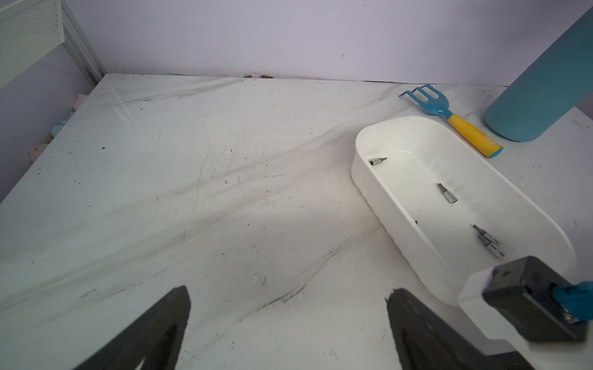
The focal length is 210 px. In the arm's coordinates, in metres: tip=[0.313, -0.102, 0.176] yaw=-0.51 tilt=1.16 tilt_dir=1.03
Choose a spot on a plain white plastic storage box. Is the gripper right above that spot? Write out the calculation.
Plain white plastic storage box: at (429, 156)
Where the gripper would land: (281, 337)
Offset right in the image ≈ 0.242 m
Offset up in the image ≈ 0.234 m
Image right, in the arm's axes = (cos(yaw), sin(yaw)) = (cos(-0.51), sin(-0.51)) = (0.873, -0.488)
Image up, in the arm's axes = (-sin(yaw), cos(yaw)) = (0.488, 0.873)
Move = offset right · image right + offset up · image up = 0.242 · (0.873, -0.488) + 0.234 · (0.488, 0.873) = (0.325, 0.086) m
New position = tip + move = (0.313, -0.102) + (0.325, 0.086) = (0.638, -0.016) m
Length of the move = √(0.325² + 0.086²) = 0.336 m
Lined up (within 0.02 m)? 0.336 ≥ 0.02, so no
